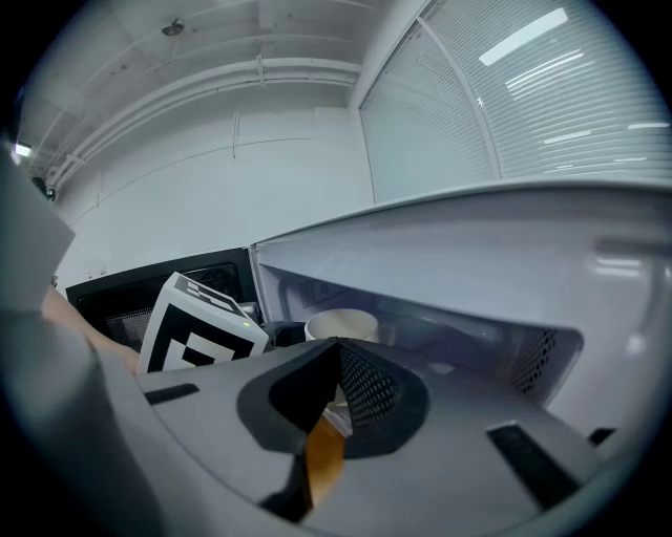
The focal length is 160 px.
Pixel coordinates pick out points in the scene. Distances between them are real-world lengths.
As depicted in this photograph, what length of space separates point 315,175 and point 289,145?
50.3 cm

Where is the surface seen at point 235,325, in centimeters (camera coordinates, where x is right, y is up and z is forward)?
(-5.7, -3.4, 7.7)

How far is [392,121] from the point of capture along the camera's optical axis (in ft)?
3.210

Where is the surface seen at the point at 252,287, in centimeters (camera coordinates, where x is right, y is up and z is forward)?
(-13.7, -3.7, 23.6)

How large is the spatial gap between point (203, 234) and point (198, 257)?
6.091 feet

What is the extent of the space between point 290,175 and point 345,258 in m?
1.900

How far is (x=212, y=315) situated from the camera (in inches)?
2.81

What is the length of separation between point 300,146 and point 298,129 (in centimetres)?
25.3

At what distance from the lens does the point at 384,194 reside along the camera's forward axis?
135.8 centimetres

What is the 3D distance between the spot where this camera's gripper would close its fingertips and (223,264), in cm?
19.9

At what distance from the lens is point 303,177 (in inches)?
64.17

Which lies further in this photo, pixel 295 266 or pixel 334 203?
pixel 334 203

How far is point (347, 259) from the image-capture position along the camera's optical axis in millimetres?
70

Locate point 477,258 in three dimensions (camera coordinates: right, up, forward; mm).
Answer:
(35, 2, 32)

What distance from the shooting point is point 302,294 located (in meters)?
0.316

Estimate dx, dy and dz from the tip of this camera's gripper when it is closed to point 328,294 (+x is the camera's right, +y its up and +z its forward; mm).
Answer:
(-15, -13, 251)

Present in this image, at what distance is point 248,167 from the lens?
148.4 centimetres

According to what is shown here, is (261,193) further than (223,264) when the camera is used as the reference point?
Yes

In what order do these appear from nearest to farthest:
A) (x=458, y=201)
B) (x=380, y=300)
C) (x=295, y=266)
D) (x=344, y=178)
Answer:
(x=458, y=201) → (x=295, y=266) → (x=380, y=300) → (x=344, y=178)

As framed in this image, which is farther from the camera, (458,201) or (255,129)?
(255,129)

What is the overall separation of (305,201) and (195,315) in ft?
5.834

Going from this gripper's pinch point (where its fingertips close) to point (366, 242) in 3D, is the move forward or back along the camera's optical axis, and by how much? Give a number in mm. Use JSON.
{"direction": "back", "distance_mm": 48}

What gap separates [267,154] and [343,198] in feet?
3.392

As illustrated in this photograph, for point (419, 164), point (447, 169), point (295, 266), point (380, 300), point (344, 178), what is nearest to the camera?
point (295, 266)

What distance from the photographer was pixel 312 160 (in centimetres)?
162.3

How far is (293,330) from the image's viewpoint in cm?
18.9

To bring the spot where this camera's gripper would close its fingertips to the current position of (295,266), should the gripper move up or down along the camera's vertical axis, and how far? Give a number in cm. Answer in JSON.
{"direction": "up", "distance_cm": 5.2}
